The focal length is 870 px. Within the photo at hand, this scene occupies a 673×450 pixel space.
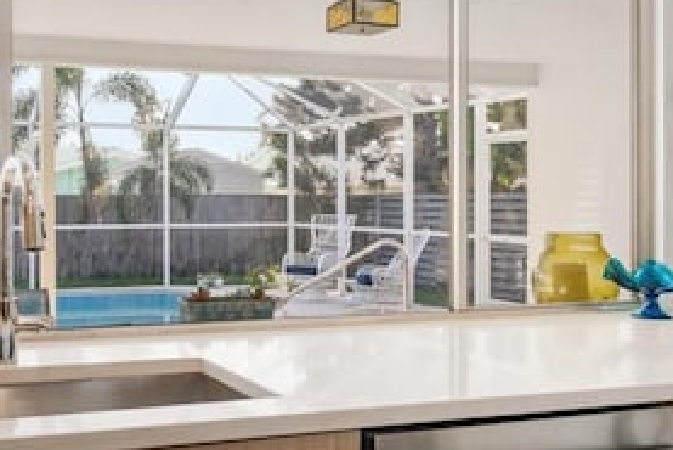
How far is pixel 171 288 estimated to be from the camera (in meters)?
2.12

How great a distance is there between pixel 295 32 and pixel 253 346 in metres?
0.94

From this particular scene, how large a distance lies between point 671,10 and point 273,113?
4.00 feet

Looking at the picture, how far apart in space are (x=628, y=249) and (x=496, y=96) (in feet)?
2.01

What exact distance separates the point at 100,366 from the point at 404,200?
3.61ft

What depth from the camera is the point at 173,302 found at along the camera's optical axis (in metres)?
2.11

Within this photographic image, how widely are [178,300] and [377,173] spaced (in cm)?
67

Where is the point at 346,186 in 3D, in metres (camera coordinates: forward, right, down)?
(2.38, 0.02, -0.10)

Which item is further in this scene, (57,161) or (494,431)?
(57,161)

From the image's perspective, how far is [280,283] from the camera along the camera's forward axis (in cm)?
226

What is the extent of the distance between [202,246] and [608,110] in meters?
1.33

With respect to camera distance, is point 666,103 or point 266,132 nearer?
point 266,132

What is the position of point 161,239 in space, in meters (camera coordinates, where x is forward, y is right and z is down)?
(2.12, -0.43, 0.04)

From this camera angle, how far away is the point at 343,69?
95.1 inches

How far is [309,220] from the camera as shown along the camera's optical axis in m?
2.33

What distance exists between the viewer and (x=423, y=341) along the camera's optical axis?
200 cm

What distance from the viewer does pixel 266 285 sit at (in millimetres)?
2249

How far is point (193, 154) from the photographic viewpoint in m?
2.16

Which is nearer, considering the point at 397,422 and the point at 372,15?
the point at 397,422

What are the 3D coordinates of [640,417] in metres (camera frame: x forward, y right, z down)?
(1.60, 0.51, 0.33)

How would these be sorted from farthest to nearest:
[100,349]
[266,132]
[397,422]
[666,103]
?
[666,103]
[266,132]
[100,349]
[397,422]

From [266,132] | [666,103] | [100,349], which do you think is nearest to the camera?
[100,349]

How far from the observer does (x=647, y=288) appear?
2.44 meters
